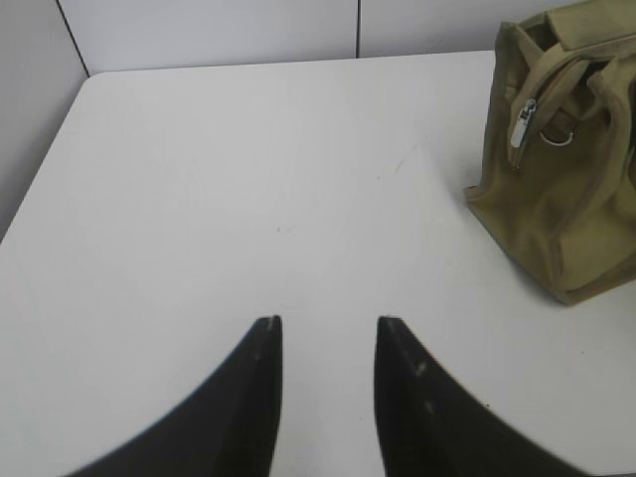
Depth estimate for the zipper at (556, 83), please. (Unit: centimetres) 33.8 cm.
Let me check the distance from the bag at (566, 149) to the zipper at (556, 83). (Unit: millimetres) 54 mm.
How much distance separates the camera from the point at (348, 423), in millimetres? 349 mm.
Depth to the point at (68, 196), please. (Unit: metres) 0.532 m.
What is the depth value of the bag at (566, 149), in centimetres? 36.6 cm.
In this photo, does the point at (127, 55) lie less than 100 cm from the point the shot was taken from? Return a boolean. True
